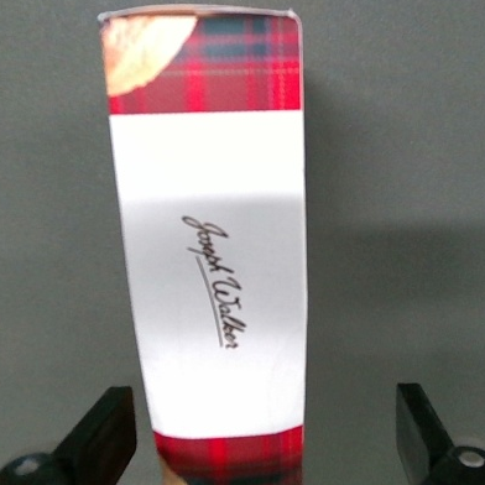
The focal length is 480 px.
In this camera frame, the fingers aim at the box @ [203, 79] once they move up.
The distance between the camera and the box comes out to 96 millimeters.
I need to move sideways to line up with the box, and the move is 7 millimeters left.
